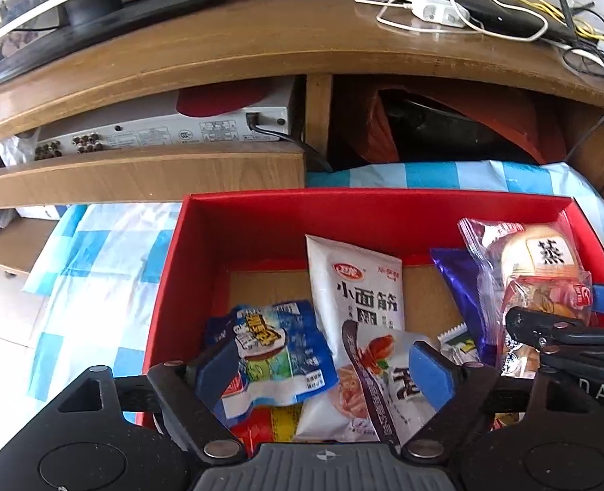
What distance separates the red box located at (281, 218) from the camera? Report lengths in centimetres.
22.0 centimetres
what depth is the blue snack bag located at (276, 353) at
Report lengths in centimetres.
17.4 centimetres
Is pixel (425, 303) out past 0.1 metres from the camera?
yep
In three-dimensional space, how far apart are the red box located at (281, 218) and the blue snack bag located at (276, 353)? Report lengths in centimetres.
8.6 centimetres
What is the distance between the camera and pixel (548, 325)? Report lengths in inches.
4.7 inches
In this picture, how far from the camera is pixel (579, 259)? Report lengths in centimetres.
17.7 centimetres
